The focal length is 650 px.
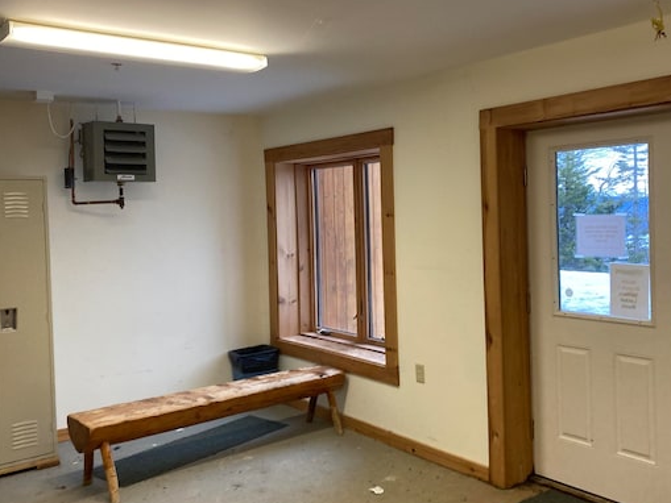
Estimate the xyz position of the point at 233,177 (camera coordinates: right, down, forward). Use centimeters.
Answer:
(-81, -60, 521)

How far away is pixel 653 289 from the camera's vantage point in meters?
3.00

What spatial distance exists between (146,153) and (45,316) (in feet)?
4.14

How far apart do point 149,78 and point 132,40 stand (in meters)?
0.87

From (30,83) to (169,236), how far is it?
61.2 inches

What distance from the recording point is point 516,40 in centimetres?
302

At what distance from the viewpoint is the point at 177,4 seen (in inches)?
96.0

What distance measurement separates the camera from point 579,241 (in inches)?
129

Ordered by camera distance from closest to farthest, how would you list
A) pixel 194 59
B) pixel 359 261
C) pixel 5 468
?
pixel 194 59, pixel 5 468, pixel 359 261

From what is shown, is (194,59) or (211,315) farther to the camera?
(211,315)

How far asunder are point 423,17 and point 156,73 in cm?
163

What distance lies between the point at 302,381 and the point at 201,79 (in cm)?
201

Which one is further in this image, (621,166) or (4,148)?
(4,148)

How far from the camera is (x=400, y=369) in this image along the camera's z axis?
413cm

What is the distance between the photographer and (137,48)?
288 centimetres

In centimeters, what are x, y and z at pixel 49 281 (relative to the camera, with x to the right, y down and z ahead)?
(-176, 18, 407)

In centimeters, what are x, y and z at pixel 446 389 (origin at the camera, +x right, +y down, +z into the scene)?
(65, 80, 381)

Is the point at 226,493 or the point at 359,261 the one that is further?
the point at 359,261

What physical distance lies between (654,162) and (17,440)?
3.84 meters

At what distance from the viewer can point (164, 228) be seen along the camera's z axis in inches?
193

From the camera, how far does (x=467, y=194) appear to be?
3589 mm

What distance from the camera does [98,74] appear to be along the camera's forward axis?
3.54 metres

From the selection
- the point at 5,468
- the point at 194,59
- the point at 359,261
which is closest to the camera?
the point at 194,59
